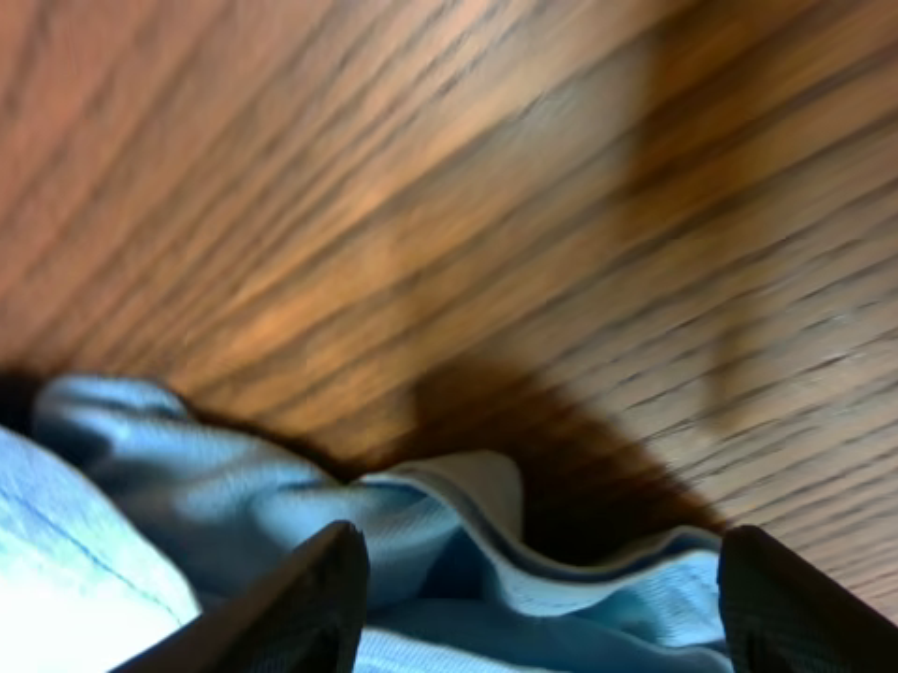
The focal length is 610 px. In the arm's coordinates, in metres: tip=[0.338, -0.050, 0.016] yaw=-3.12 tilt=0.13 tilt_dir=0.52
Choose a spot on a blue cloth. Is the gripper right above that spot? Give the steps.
Blue cloth: pixel (481, 606)
Where the gripper would land: (556, 455)
Error right in the image ≈ -0.013 m
Error up in the image ≈ -0.027 m
Image right, in the arm's axes = (cos(yaw), sin(yaw)) = (cos(-3.12), sin(-3.12)) = (-1.000, -0.022)
Image up, in the arm's axes = (-sin(yaw), cos(yaw)) = (0.022, -1.000)
Move = error right · image right + error up · image up = -0.013 · (-1.000, -0.022) + (-0.027) · (0.022, -1.000) = (0.012, 0.027) m
Goal = tip + move = (0.338, -0.050) + (0.012, 0.027) = (0.350, -0.023) m
Distance to move = √(0.012² + 0.027²) = 0.030 m
Lined up (within 0.02 m)? 0.030 ≥ 0.02, so no
